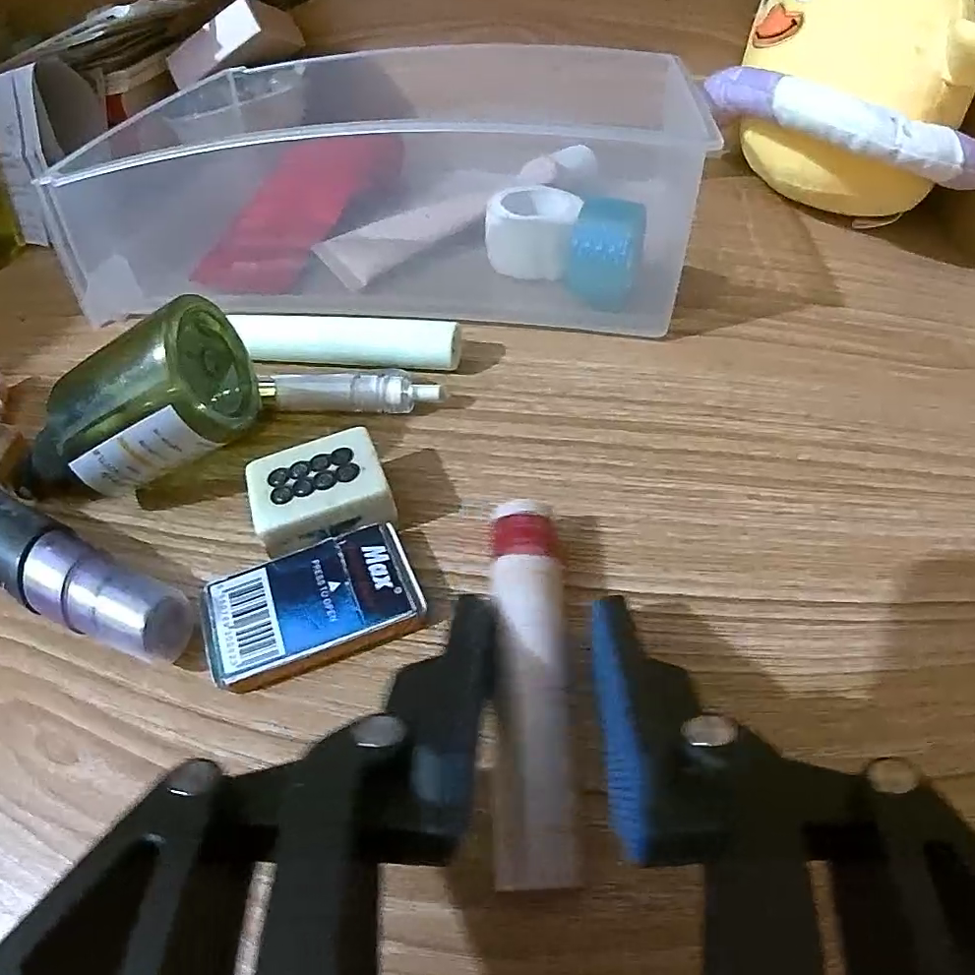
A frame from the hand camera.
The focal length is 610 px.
The true width of the white tape roll at <525, 219> is 0.03 m.
From the lens, the white tape roll at <525, 219> is about 0.17 m away.
distance from the white tape roll at <525, 219> to the yellow bunny-eared plush at <865, 10> is roughly 0.20 m
